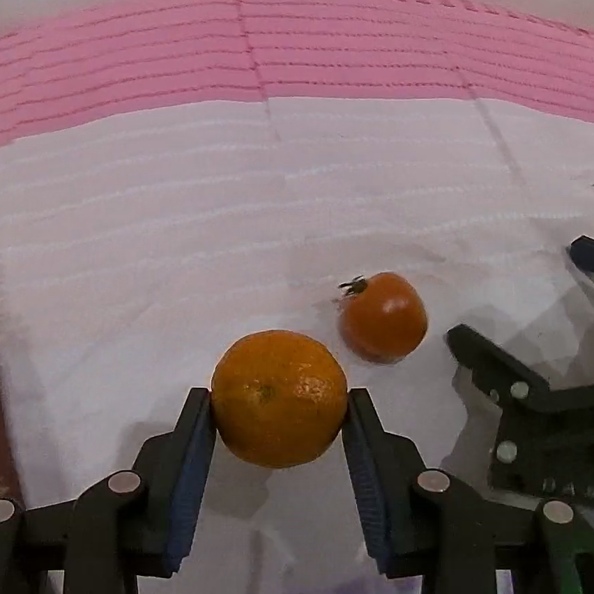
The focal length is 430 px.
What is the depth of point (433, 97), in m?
0.257
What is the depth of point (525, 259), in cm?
20.9
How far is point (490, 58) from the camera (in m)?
0.292
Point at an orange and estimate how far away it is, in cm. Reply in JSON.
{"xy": [280, 387], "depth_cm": 10.4}
